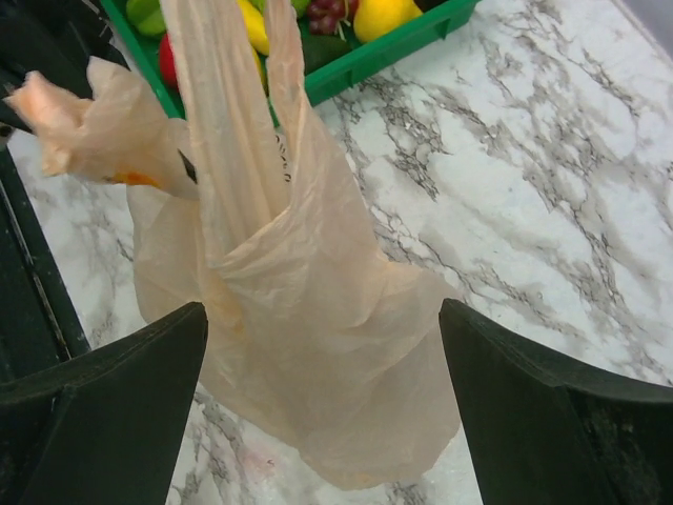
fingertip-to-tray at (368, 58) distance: 35 cm
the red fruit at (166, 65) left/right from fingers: left 17 cm
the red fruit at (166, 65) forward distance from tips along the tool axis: 34 cm
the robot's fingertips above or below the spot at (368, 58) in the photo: below
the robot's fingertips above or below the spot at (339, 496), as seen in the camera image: above
